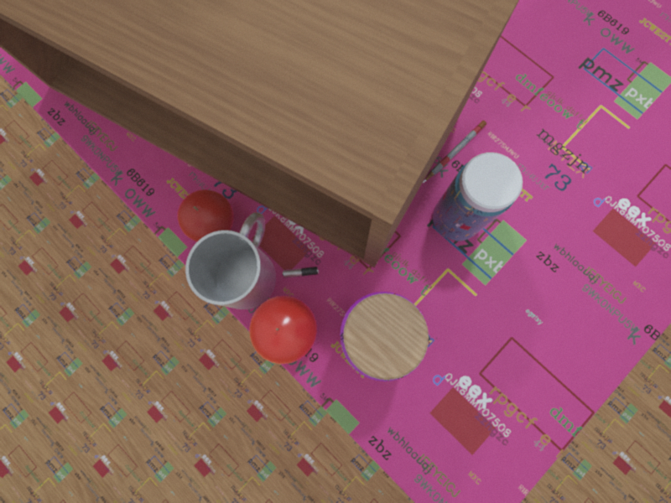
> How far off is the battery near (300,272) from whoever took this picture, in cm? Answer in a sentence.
It's 53.8 cm away.
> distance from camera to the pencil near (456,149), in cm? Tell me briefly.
Depth: 56.5 cm.
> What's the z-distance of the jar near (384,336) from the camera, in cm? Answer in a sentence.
I'd estimate 38.1 cm.
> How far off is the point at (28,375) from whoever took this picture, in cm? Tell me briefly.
Approximately 120.9 cm.
